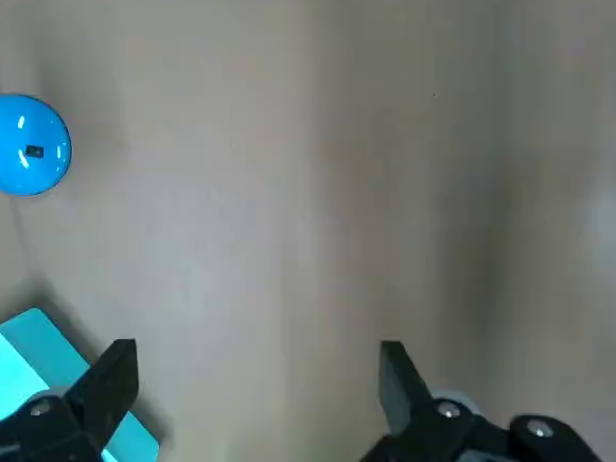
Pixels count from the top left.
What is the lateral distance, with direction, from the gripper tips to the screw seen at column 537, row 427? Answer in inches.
2.5 inches to the right

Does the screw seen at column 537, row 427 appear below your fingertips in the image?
yes

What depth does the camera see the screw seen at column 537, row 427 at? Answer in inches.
approx. 3.5 inches

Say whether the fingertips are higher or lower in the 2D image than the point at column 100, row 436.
higher

